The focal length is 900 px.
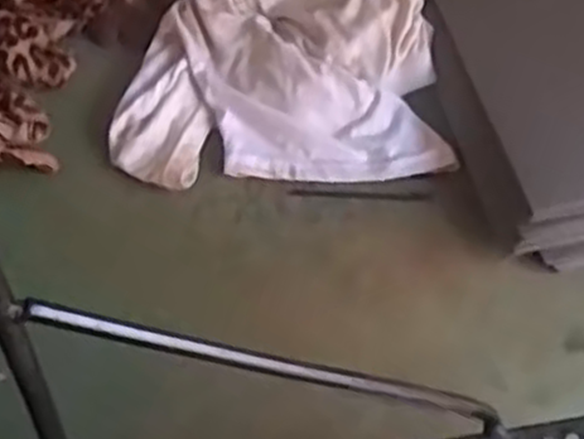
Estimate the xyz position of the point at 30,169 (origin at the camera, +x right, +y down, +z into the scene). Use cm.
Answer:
(-18.9, -3.6, 65.4)

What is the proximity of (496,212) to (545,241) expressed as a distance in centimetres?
4.1

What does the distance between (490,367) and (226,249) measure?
19.3 cm

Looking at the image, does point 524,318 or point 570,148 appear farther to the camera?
point 570,148

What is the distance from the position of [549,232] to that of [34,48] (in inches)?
16.32

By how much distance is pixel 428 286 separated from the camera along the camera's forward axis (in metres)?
0.62

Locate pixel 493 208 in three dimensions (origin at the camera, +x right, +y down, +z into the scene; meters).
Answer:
(0.144, -0.008, 0.643)

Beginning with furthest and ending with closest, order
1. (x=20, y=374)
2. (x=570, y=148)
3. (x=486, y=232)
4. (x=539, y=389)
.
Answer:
(x=570, y=148), (x=486, y=232), (x=539, y=389), (x=20, y=374)

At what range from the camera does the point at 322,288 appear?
2.008 ft

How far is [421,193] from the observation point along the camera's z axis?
667 millimetres

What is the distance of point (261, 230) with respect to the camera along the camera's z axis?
64.4 centimetres

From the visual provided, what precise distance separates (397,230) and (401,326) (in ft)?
0.25

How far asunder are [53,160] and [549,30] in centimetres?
43.1

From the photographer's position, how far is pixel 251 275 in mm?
619

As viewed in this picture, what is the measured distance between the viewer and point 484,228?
2.103 feet

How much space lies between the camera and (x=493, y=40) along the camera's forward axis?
2.578ft

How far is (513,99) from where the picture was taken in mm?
786

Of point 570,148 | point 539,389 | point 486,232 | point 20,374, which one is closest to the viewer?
point 20,374

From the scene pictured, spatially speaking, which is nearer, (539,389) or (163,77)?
(539,389)

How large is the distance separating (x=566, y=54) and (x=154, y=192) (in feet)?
1.24

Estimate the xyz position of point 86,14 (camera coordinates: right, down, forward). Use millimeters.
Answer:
(-172, -171, 748)

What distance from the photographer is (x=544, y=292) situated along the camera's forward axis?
61.5 centimetres

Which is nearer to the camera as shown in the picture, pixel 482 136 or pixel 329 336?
pixel 329 336
